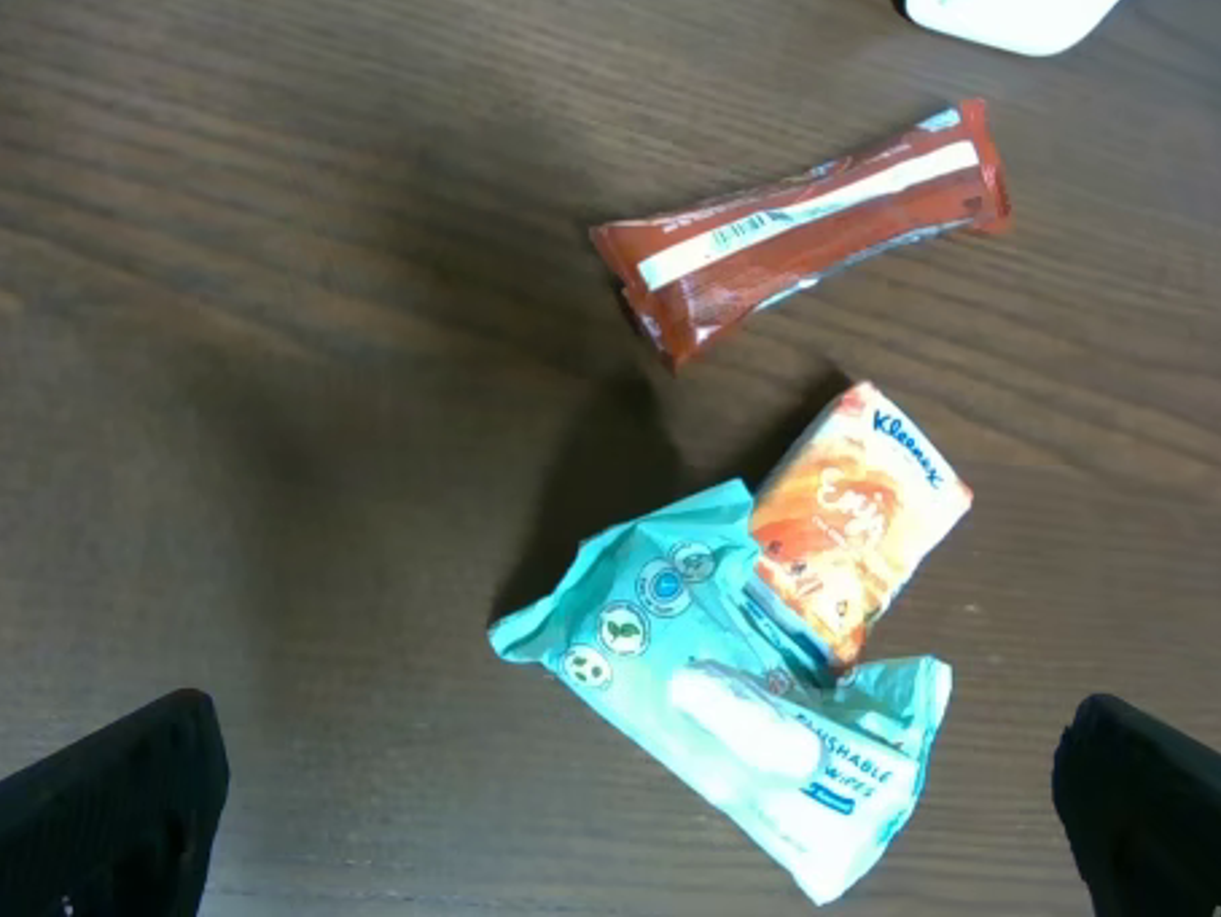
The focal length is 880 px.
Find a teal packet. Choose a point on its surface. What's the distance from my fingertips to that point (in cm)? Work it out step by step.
Where the fingertips would meet: pixel (628, 744), depth ≈ 9.5 cm
Teal packet: pixel (800, 751), depth ≈ 21.0 cm
Ahead = object depth - fingertip depth = 21.0 - 9.5 = 11.5 cm
Right of the fingertips ≈ 4.0 cm
Down from the fingertips ≈ 4.3 cm
Total distance = sqrt(ahead^2 + right^2 + down^2) = sqrt(11.5^2 + 4.0^2 + 4.3^2) = 12.9 cm
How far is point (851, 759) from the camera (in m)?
0.212
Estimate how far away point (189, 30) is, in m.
0.260
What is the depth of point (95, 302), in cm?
23.1
